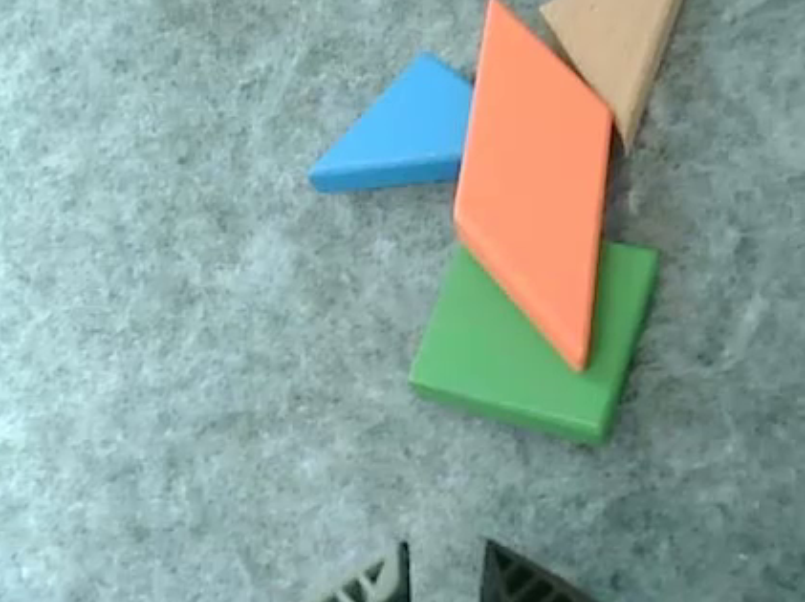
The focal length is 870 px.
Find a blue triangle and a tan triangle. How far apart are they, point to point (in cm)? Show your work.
Blue triangle: pixel (396, 134), depth ≈ 15.0 cm
Tan triangle: pixel (624, 25), depth ≈ 15.1 cm
Gap in the image plane ≈ 4.4 cm
Depth gap = 15.1 - 15.0 = 0.1 cm
Distance = sqrt(gap in the image plane^2 + depth gap^2) = sqrt(4.4^2 + 0.1^2) = 4.4 cm
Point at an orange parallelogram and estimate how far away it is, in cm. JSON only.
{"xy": [536, 176], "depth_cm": 14.1}
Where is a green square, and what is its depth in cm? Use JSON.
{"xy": [509, 369], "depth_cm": 13.6}
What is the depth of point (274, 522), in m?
0.141
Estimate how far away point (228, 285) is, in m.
0.150
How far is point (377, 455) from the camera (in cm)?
14.1
